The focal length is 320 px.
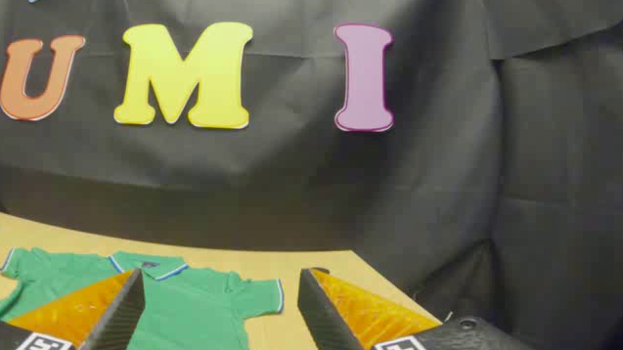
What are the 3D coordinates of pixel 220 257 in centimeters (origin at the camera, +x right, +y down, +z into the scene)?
(-21.3, 23.8, 73.0)

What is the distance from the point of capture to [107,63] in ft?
2.176

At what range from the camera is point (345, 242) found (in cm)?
86.8

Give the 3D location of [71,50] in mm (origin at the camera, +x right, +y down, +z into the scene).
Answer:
(-675, -404, 635)

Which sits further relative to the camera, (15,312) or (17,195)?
(17,195)

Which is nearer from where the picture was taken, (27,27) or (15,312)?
(15,312)

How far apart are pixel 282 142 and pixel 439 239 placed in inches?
21.25

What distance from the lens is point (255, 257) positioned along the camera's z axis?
767 millimetres

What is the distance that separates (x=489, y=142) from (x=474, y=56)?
11.37 inches

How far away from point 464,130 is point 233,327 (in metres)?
0.773

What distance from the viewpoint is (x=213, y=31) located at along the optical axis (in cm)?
72.2

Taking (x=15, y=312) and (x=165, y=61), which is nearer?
(x=15, y=312)

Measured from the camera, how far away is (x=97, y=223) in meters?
0.695

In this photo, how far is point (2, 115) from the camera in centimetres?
57.1

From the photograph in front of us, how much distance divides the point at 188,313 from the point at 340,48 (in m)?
0.764

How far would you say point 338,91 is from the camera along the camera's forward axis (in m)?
0.760

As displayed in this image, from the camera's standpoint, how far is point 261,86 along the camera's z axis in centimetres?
74.4
